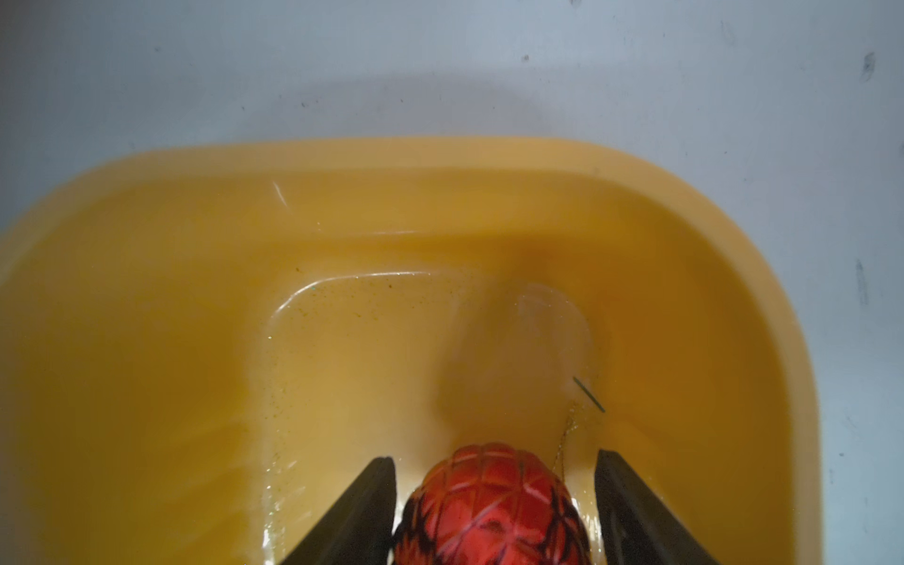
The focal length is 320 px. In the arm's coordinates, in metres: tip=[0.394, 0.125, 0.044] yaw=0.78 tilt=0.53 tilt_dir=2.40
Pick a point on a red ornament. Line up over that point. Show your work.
Red ornament: at (491, 509)
Spot straight below the gripper: (480, 472)
Offset right in the picture ≈ 0.003 m
Offset up in the picture ≈ 0.001 m
Picture right, in the arm's axes = (cos(yaw), sin(yaw)) = (cos(0.78), sin(0.78)) = (0.711, 0.703)
Picture up, in the arm's axes = (-sin(yaw), cos(yaw)) = (-0.703, 0.711)
Move = offset right × picture right + offset up × picture up = 0.003 × (0.711, 0.703) + 0.001 × (-0.703, 0.711) = (0.001, 0.003) m
Goal = tip + move = (0.394, 0.125) + (0.001, 0.003) = (0.395, 0.128) m
Length of the move = √(0.001² + 0.003²) = 0.003 m
Lined up to begin with (within 0.02 m)? 0.003 < 0.02, so yes
